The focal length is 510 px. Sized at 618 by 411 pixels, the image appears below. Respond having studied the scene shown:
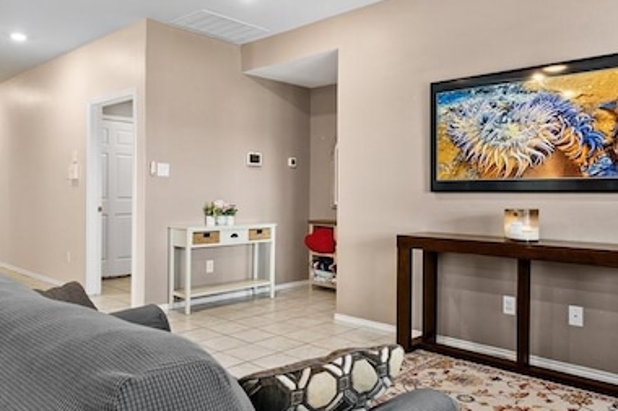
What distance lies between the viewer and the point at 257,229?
17.7 ft

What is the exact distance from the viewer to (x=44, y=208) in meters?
6.06

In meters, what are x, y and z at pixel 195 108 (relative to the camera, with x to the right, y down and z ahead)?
(-1.15, -0.99, 5.09)

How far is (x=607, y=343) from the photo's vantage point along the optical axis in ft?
10.4

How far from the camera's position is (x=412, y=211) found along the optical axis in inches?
160

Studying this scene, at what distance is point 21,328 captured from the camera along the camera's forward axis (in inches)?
32.2

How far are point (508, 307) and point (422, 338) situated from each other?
0.66 m

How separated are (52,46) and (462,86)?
14.2 feet

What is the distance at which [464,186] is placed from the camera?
3743 mm

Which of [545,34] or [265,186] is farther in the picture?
[265,186]

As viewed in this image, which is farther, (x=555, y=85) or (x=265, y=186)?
(x=265, y=186)

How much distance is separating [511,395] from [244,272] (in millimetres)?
3378

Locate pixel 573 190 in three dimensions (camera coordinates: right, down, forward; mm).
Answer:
(1647, -94, 3254)

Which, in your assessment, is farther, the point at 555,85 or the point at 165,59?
the point at 165,59

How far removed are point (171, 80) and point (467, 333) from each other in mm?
3453

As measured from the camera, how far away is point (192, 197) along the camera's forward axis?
5.11 m

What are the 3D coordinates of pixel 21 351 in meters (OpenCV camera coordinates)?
(-0.44, 0.22, 0.76)

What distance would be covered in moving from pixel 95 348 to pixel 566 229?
3.25 m

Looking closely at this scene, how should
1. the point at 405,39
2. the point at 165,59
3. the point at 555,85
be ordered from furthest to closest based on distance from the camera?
the point at 165,59 > the point at 405,39 > the point at 555,85

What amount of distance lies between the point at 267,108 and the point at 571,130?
3419mm

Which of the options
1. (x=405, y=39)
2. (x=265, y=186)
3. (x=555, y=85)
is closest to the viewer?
(x=555, y=85)

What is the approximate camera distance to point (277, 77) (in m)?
5.74

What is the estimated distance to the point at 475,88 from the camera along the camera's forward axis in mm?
3659
